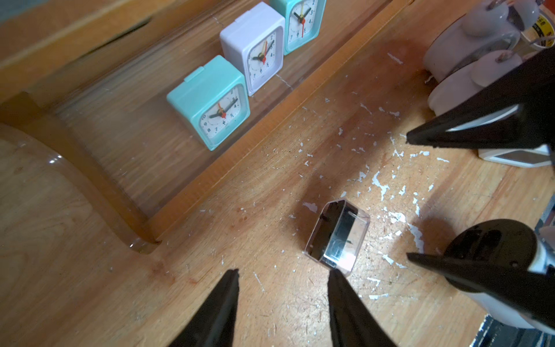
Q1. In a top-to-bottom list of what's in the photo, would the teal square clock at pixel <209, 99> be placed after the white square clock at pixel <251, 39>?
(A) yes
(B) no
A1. A

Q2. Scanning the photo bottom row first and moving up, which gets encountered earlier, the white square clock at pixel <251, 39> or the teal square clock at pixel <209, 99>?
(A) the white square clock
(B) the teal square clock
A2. B

